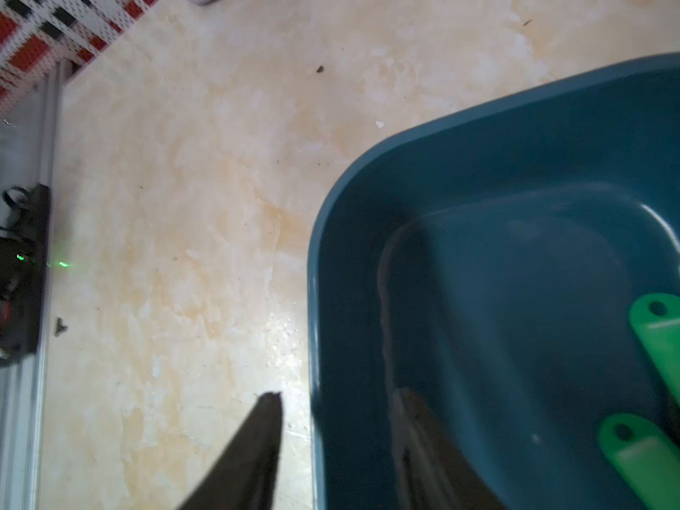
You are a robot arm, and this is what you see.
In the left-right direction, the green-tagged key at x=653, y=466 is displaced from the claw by 11.6 cm right.
